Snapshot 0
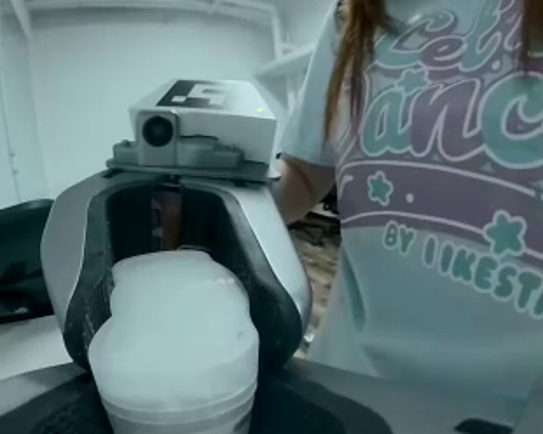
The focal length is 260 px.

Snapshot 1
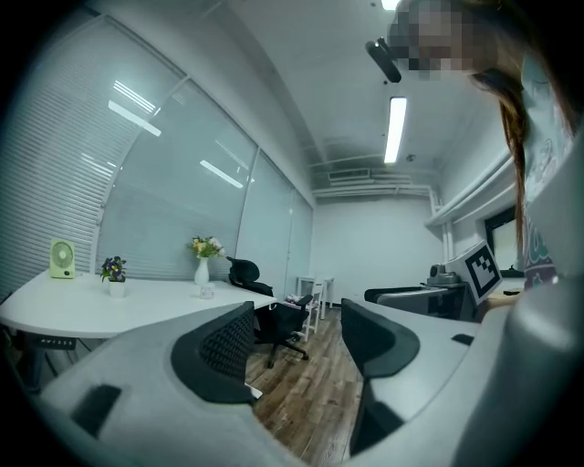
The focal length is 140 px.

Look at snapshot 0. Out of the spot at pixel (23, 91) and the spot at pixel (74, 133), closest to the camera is the spot at pixel (23, 91).
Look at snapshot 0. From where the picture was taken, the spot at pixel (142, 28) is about 7.4 ft away.
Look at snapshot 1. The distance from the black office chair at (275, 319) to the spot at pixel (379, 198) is 10.8 ft.
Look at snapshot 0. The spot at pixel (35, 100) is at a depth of 5.5 ft.
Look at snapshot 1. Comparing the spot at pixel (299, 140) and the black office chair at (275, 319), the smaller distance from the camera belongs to the black office chair at (275, 319).
